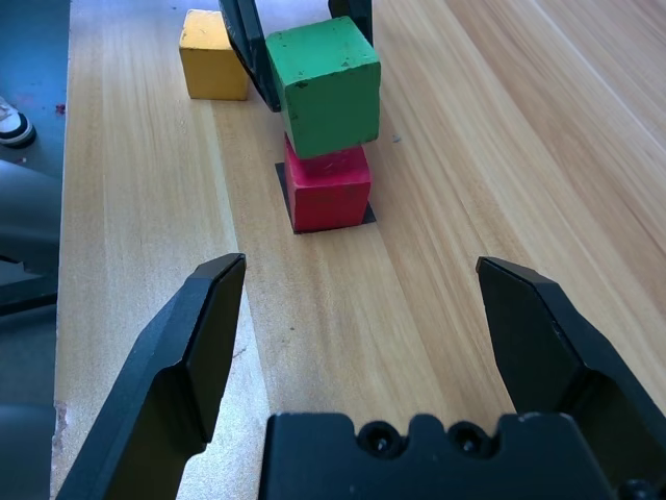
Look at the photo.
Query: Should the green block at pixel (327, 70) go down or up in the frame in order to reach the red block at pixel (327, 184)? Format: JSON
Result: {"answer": "down"}
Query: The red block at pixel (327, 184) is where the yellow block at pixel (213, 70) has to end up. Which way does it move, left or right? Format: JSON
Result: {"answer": "right"}
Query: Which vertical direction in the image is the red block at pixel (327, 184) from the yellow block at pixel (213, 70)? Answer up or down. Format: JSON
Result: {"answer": "down"}
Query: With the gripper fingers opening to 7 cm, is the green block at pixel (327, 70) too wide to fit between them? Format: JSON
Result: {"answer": false}
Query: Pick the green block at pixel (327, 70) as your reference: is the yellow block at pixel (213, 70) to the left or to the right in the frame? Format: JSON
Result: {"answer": "left"}
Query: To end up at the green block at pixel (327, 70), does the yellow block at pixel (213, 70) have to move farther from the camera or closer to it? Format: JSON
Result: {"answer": "closer"}
